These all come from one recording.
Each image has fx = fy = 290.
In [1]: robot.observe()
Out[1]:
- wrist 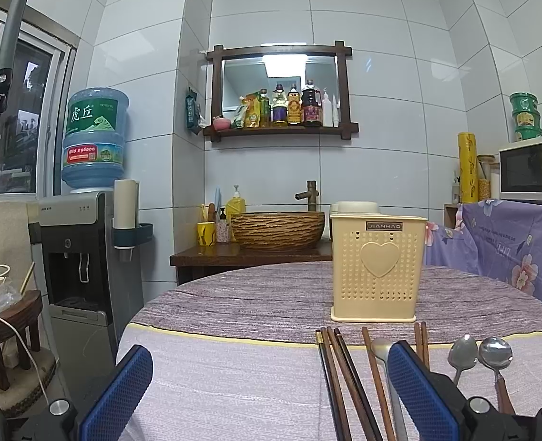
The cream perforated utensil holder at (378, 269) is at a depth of 0.39 m.
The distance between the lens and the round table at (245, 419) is 0.20 m.
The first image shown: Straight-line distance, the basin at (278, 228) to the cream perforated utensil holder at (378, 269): 0.67 m.
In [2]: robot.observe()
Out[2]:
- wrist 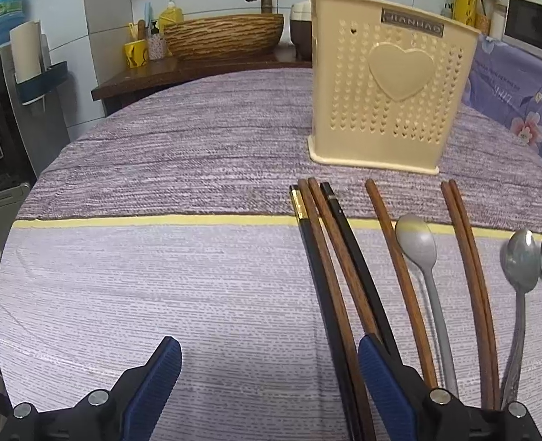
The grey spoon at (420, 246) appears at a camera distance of 0.17 m.
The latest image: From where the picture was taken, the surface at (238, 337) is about 0.14 m away.
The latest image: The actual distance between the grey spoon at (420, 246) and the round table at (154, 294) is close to 0.16 m.
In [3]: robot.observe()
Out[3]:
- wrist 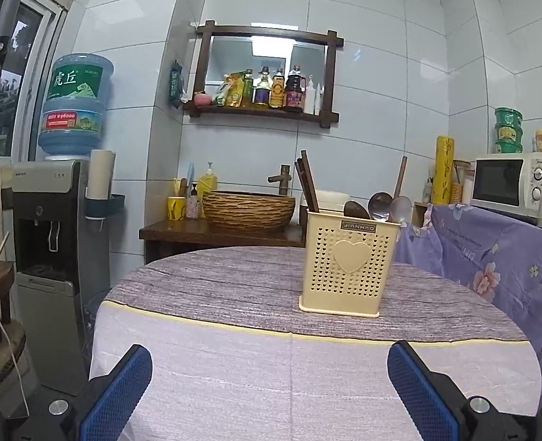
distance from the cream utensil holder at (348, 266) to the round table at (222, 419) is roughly 0.29 m
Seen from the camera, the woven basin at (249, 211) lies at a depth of 1.06 m.
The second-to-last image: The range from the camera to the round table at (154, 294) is 0.16 m.
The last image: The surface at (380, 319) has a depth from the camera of 0.43 m.
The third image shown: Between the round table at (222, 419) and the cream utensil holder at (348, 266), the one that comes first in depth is the round table.
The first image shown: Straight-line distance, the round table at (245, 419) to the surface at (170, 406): 0.07 m.
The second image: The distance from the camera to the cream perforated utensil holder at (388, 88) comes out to 0.21 m.
